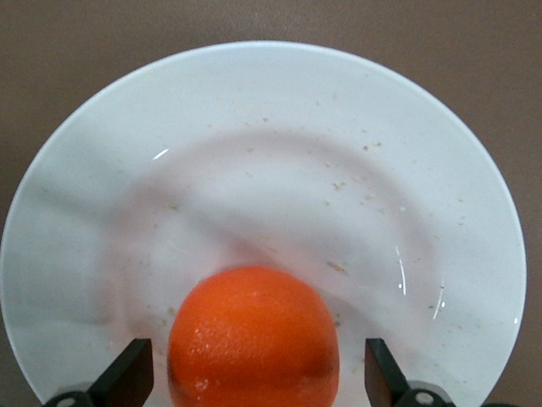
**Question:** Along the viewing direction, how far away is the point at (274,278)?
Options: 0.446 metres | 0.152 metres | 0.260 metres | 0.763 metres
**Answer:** 0.152 metres

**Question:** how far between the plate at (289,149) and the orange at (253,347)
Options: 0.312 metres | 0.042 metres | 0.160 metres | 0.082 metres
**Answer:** 0.082 metres

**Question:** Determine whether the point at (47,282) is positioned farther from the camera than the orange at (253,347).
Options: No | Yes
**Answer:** Yes

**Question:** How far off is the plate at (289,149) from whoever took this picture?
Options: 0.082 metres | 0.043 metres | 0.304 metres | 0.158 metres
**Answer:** 0.158 metres

